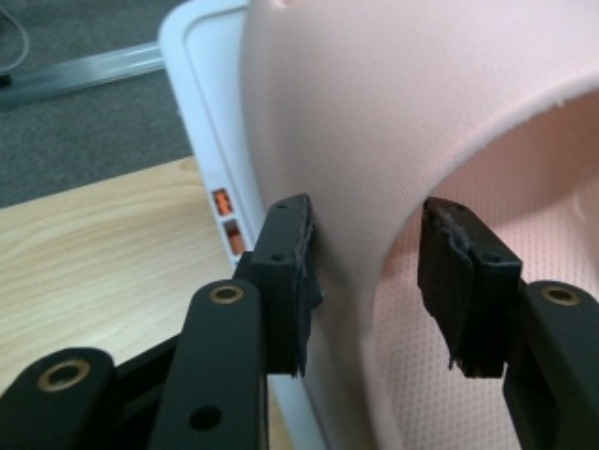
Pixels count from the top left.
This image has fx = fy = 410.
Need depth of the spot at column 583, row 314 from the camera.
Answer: 64 millimetres
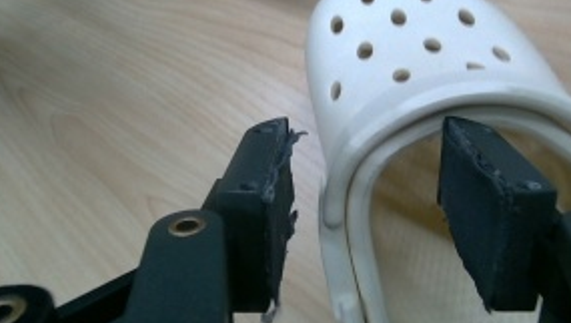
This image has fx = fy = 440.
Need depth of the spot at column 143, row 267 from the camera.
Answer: 64 millimetres
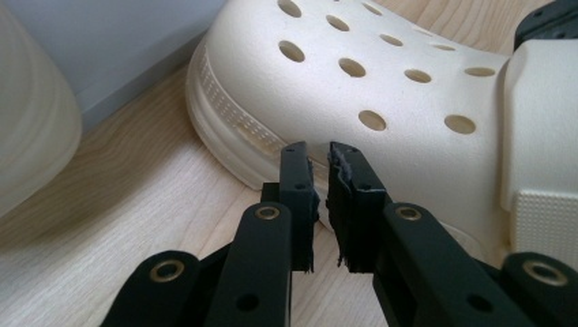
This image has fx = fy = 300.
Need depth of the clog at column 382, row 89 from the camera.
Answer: 102 millimetres
